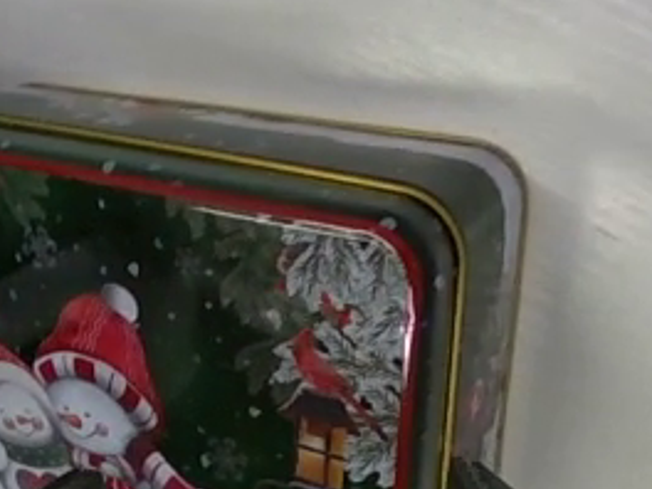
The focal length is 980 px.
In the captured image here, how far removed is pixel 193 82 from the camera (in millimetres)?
271

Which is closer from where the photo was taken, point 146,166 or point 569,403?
point 146,166

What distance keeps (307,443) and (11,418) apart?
0.093 m

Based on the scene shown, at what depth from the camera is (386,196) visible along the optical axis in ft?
0.639

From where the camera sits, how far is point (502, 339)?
233 millimetres

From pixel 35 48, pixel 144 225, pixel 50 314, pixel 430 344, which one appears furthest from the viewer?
pixel 35 48

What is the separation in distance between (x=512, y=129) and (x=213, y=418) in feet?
0.314

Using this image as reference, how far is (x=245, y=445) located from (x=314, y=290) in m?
0.044

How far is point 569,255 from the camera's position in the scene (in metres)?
0.233

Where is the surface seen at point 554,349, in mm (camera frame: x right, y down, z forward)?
(56, 26, 241)

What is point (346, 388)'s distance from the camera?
0.657 ft

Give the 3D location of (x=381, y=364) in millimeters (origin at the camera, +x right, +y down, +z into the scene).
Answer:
(11, 24, 195)

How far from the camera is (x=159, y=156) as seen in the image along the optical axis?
0.714ft

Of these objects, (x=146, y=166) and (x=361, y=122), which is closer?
(x=146, y=166)

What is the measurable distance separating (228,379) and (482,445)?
2.58 inches

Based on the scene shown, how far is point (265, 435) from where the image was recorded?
21.4 centimetres

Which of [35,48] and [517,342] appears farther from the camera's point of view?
[35,48]

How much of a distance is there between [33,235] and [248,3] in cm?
8.0

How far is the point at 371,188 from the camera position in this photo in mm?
198

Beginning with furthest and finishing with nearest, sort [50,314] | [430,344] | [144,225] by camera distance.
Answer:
[50,314] → [144,225] → [430,344]

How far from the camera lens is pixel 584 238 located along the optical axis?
230 mm

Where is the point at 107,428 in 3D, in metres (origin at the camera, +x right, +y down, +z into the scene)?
(-0.054, 0.046, 0.238)

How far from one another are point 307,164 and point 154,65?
0.277 ft
